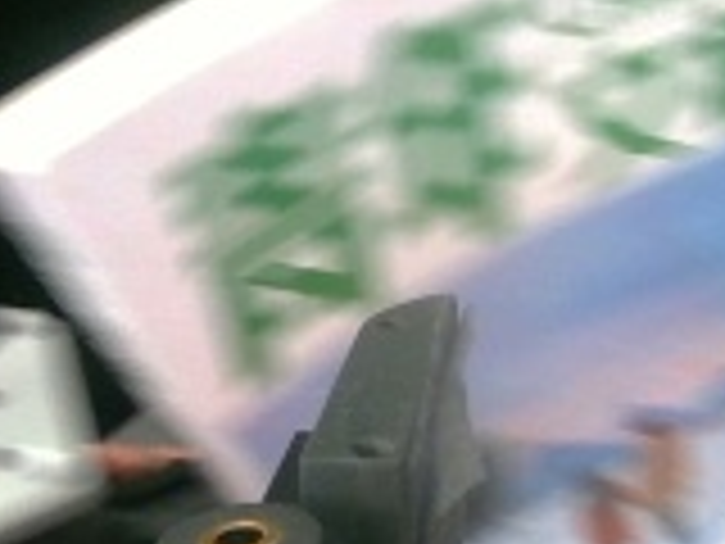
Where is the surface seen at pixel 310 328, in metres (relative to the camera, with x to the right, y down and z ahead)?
(-0.010, 0.012, 0.213)

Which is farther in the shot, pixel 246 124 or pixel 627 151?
pixel 627 151

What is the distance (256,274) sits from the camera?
0.662 feet

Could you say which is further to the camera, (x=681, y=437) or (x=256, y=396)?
(x=681, y=437)

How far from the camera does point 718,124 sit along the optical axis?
0.732 ft

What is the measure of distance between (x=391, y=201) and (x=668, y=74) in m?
0.068

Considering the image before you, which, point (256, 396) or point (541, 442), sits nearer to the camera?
point (256, 396)

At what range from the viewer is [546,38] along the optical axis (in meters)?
0.198

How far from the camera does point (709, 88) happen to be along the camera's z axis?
0.217 meters

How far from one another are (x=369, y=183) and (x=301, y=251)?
0.063 feet

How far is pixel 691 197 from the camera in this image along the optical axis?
232 mm

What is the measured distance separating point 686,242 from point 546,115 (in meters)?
0.058

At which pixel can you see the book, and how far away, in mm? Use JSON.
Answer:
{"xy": [536, 83], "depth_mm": 203}

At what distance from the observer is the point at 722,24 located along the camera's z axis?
210mm

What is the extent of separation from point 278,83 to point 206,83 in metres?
0.013

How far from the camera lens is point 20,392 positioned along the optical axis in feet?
0.720

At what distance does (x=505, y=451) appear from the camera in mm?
255

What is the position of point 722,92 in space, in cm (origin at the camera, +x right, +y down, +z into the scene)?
(8.3, -4.2, 21.9)
